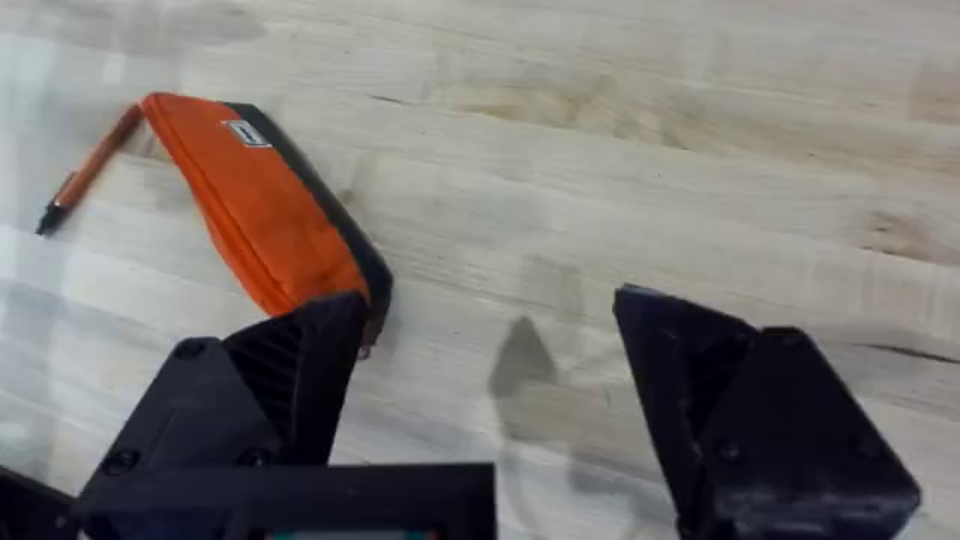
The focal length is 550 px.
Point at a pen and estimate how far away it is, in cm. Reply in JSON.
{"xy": [78, 180], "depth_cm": 49.0}
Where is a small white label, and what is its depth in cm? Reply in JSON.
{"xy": [242, 128], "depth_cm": 41.9}
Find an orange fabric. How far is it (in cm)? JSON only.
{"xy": [281, 246], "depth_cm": 35.3}
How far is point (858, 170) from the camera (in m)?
0.359
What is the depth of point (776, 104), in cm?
37.7
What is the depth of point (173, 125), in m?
0.376
